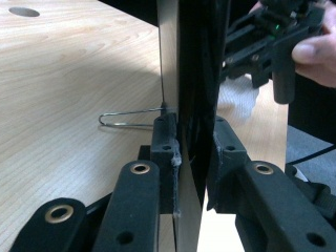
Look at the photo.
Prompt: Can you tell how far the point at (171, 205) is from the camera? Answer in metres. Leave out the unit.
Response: 0.084

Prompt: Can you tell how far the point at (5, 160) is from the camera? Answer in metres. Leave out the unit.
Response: 0.186

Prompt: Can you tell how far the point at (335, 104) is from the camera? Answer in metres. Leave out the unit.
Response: 1.152

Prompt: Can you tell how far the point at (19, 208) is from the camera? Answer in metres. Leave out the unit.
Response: 0.161

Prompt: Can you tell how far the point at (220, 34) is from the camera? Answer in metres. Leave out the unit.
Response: 0.061

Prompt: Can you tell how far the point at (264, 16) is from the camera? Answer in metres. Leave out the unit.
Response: 0.221

